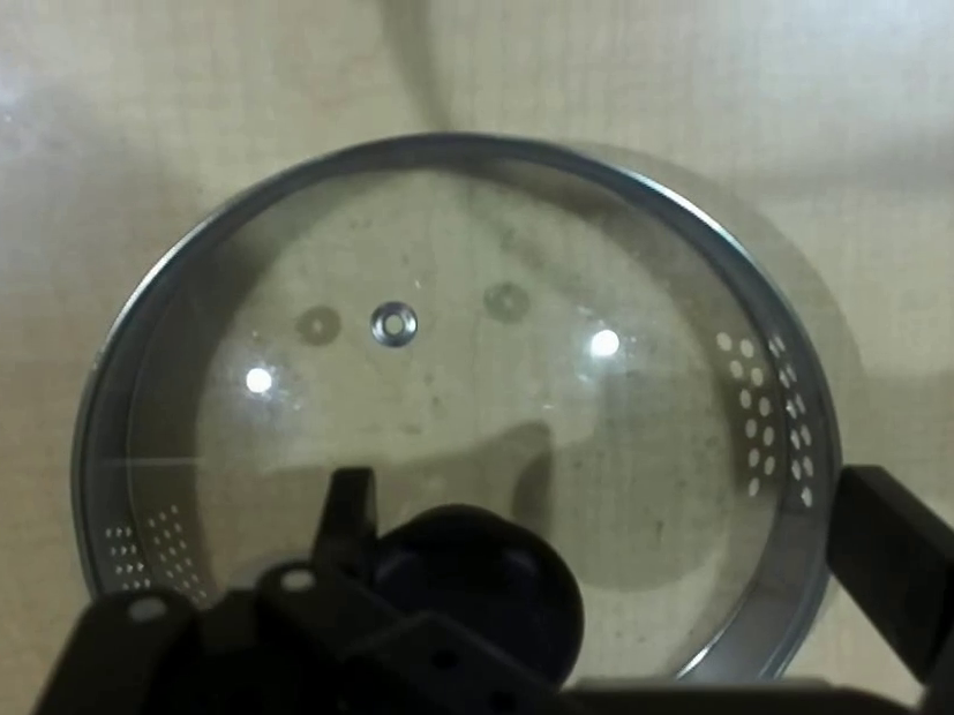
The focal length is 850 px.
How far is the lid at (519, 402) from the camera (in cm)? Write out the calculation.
Actual span: about 20.5 cm
Opposite edges: (111, 332), (841, 458)
Span in pixels = sqrt((841 - 111)^2 + (458 - 332)^2) = 741 px
Depth = focal length * actual span / span in pixels = 850 * 20.5 / 741 = 23.5 cm
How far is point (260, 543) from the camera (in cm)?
26.3
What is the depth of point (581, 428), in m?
0.252
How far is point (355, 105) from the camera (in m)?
0.225
